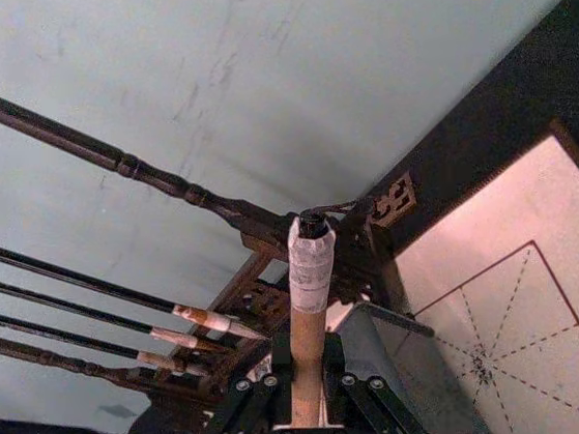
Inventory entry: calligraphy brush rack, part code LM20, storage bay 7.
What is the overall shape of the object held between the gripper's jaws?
Long and cylindrical.
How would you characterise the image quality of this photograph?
Grainy and rather dim.
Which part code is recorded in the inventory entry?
The recorded part code is LM20.
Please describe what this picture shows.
A robotic gripper holds a brush with a pale wrapped end, while other brushes hang from a dark carved wooden rack above a light surface and near a sheet marked with dashed lines.
Compute the depth of pixel (231,77) in camera coordinates. I need it in meters.
0.311 metres
What distance is pixel (454,414) from the camera at? I need it in meters.
0.196 metres
nearer the camera? pixel (235,77) or the handle at (307,323)
The handle at (307,323)
